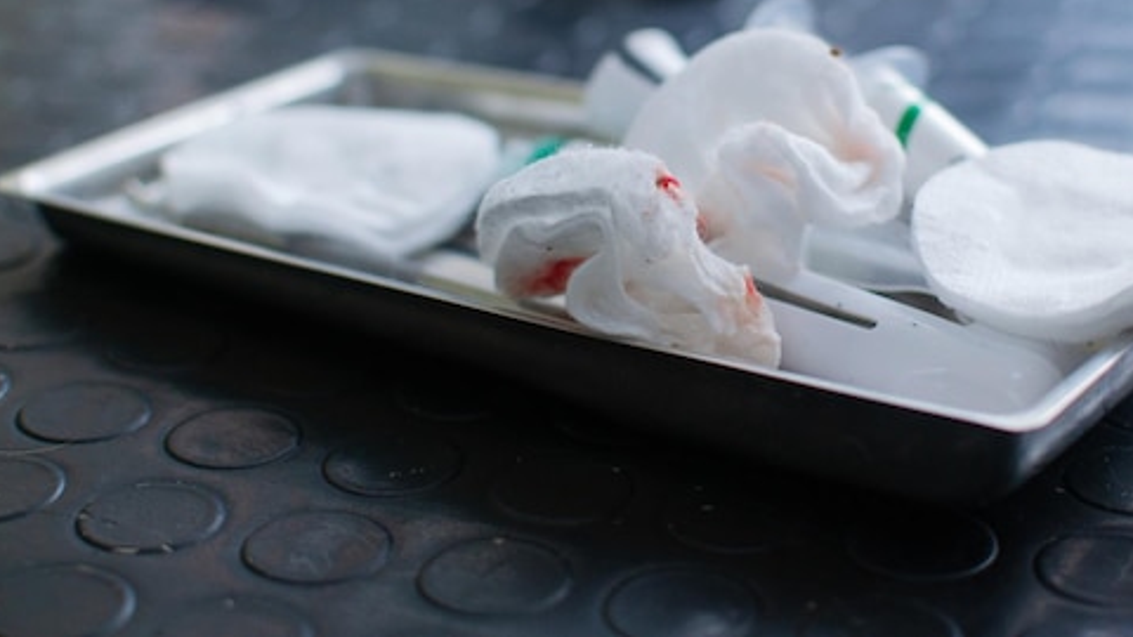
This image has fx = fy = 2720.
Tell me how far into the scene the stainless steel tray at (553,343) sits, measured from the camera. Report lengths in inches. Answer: 16.8
